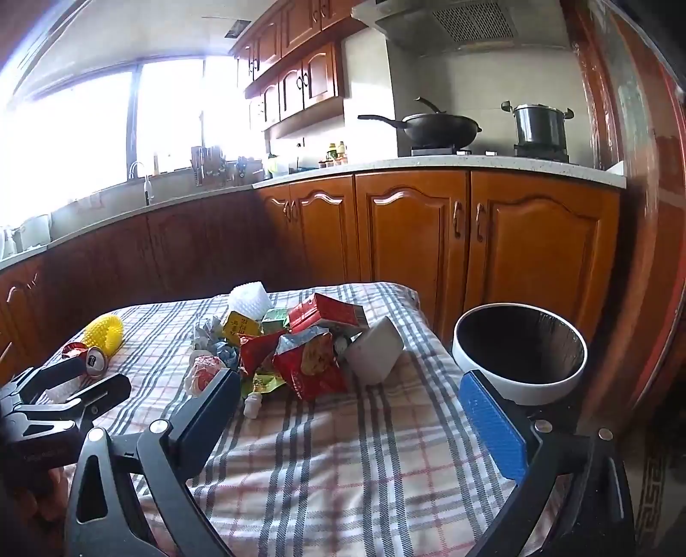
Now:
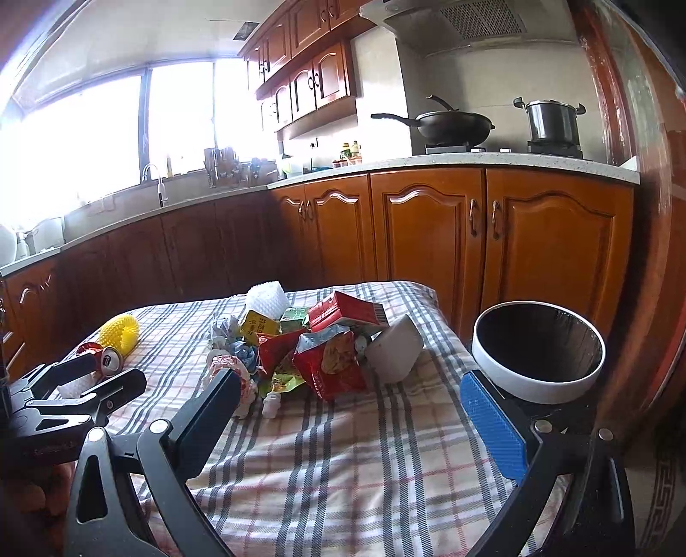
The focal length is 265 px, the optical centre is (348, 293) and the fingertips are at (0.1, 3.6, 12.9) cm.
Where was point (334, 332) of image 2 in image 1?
[313, 334]
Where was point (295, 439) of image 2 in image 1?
[275, 440]
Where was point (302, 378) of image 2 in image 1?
[283, 379]
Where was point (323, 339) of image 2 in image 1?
[303, 340]
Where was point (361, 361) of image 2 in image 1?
[341, 362]
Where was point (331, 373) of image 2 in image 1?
[311, 374]
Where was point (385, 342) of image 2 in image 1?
[364, 344]
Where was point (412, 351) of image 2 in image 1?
[392, 352]
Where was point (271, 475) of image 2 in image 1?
[253, 475]
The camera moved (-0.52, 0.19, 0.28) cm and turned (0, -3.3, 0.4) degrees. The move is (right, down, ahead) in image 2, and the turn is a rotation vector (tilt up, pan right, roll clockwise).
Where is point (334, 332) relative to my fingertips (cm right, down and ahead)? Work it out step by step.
Same point in image 1: (313, 334)
Lens distortion: small
Without the rotation = (313, 334) rotated by (0, 3.3, -0.4) degrees = (329, 334)
Parallax in x = 329 - 334 = -5 px, too small to triangulate
Depth ≈ 25.2 cm
Right of the camera = (x - centre x) × depth / focal length = (334 - 348) × 25.2 / 265 = -1.3 cm
Down from the camera = (y - centre y) × depth / focal length = (332 - 293) × 25.2 / 265 = 3.7 cm
Offset = (right, down, depth) - fingertips = (-1.3, 3.7, 25.2) - (0.1, 3.6, 12.9) = (-1.4, 0.1, 12.3) cm
Would the fingertips close on that exact spot? no
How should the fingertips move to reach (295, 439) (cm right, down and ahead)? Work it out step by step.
Same point in image 1: (275, 440)
Lens distortion: too large to triangulate
Depth ≈ 20.9 cm
Right of the camera ≈ -4.8 cm
Down from the camera ≈ 13.2 cm
Offset = (right, down, depth) - fingertips = (-4.8, 13.2, 20.9) - (0.1, 3.6, 12.9) = (-4.9, 9.6, 8.0) cm
Would the fingertips close on that exact spot? no
